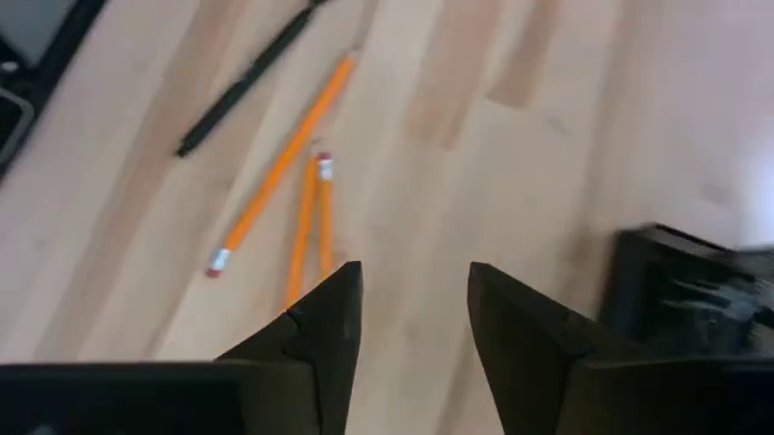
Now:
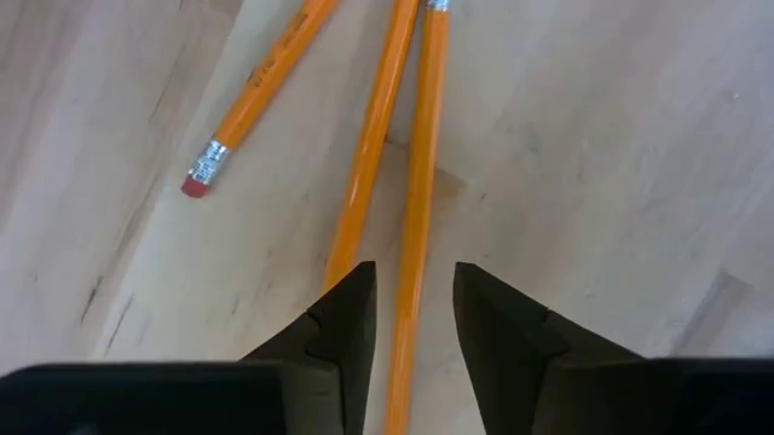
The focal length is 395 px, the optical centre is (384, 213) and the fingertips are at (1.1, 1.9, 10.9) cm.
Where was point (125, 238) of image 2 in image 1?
[173, 307]
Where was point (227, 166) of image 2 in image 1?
[229, 261]
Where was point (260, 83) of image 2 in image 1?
[244, 220]
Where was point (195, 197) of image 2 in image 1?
[213, 278]
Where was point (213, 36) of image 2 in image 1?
[220, 198]
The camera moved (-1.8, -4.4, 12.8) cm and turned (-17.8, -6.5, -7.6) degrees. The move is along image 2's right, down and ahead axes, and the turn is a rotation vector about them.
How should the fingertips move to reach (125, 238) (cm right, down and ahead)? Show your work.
Same point in image 1: (173, 307)
Lens distortion: small
With the camera's turn undone = (173, 307) rotated by (17.8, 6.5, 7.6) degrees = (228, 157)
Parallax in x = 228 - 125 = 103 px
Pixels from centre = 228 - 384 = -156 px
Depth = (focal length · move right - pixels from centre · move ahead) / parallax = (395 · (-1.8) - (-156) · 12.8) / 103 = (-711 - (-1996.8)) / 103 = 1285.8 / 103 = 12.5 cm
Right of the camera = (x - centre x) · depth / focal length = (125 - 384) · 12.5 / 395 = -8.2 cm
Down from the camera = (y - centre y) · depth / focal length = (238 - 213) · 12.5 / 395 = 0.8 cm
From the fingertips = (right, down, depth) - fingertips = (-8.2, 0.8, 12.5) - (1.1, 1.9, 10.9) = (-9.3, -1.1, 1.6) cm
Would closing now pinch that exact spot? no
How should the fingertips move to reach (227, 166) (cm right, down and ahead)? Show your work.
Same point in image 1: (229, 261)
Lens distortion: small
With the camera's turn undone = (229, 261) rotated by (17.8, 6.5, 7.6) degrees = (280, 120)
Parallax in x = 280 - 227 = 53 px
Pixels from centre = 280 - 384 = -104 px
Depth = (focal length · move right - pixels from centre · move ahead) / parallax = (395 · (-1.8) - (-104) · 12.8) / 53 = (-711 - (-1331.2)) / 53 = 620.2 / 53 = 11.7 cm
Right of the camera = (x - centre x) · depth / focal length = (227 - 384) · 11.7 / 395 = -4.7 cm
Down from the camera = (y - centre y) · depth / focal length = (166 - 213) · 11.7 / 395 = -1.4 cm
From the fingertips = (right, down, depth) - fingertips = (-4.7, -1.4, 11.7) - (1.1, 1.9, 10.9) = (-5.8, -3.3, 0.8) cm
Would closing now pinch that exact spot? no
